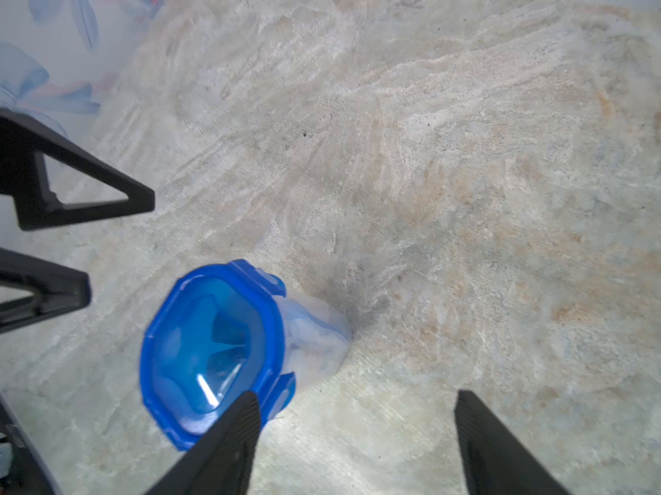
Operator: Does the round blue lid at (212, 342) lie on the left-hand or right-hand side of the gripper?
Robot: left
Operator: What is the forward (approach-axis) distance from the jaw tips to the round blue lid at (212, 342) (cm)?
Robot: 5.3
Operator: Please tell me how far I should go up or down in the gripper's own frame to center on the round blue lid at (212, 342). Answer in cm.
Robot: down: 2.6
